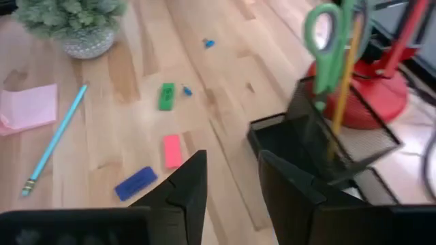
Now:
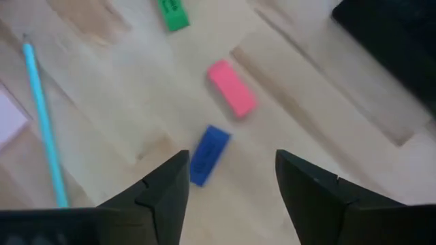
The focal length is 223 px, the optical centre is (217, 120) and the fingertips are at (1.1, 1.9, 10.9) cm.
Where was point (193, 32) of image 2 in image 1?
[171, 115]
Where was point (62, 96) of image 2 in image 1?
[82, 116]
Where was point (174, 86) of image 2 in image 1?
[143, 137]
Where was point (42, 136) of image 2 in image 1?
[55, 132]
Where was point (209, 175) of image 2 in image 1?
[131, 195]
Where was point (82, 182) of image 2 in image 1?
[55, 167]
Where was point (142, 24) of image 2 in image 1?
[147, 100]
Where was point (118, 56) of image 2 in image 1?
[124, 110]
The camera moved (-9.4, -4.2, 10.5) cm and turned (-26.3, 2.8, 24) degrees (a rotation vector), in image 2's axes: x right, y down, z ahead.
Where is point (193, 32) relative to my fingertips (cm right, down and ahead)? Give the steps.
Match in image 1: (171, 115)
Lens distortion: small
With the camera's turn undone = (171, 115) rotated by (26.3, -2.8, -24) degrees = (133, 32)
Shift in x = 133 − 193 = -60 px
Pixels from centre = 133 − 217 = -84 px
Depth = (focal length × move right − pixels from centre × move ahead) / shift = (223 × (-9.4) − (-84) × 10.5) / (-60) = (-2096.2 − (-882)) / (-60) = -1214.2 / (-60) = 20.2 cm
Right of the camera = (x − centre x) × depth / focal length = (193 − 217) × 20.2 / 223 = -2.2 cm
Down from the camera = (y − centre y) × depth / focal length = (32 − 120) × 20.2 / 223 = -8.0 cm
From the fingertips = (right, down, depth) − fingertips = (-2.2, -8.0, 20.2) − (1.1, 1.9, 10.9) = (-3.3, -9.9, 9.3) cm
Would closing now pinch that exact spot? no
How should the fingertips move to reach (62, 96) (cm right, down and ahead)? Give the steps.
Match in image 1: (82, 116)
Lens distortion: small
With the camera's turn undone = (82, 116) rotated by (26.3, -2.8, -24) degrees = (47, 74)
Shift in y = 74 − 96 = -22 px
Pixels from centre = 74 − 120 = -46 px
Depth = (focal length × move down − pixels from centre × move ahead) / shift = (223 × (-4.2) − (-46) × 10.5) / (-22) = (-936.6 − (-483)) / (-22) = -453.6 / (-22) = 20.6 cm
Right of the camera ≈ -14.5 cm
Down from the camera ≈ -2.3 cm
From the fingertips = (right, down, depth) − fingertips = (-14.5, -2.3, 20.6) − (1.1, 1.9, 10.9) = (-15.6, -4.2, 9.7) cm
Would closing now pinch that exact spot? no
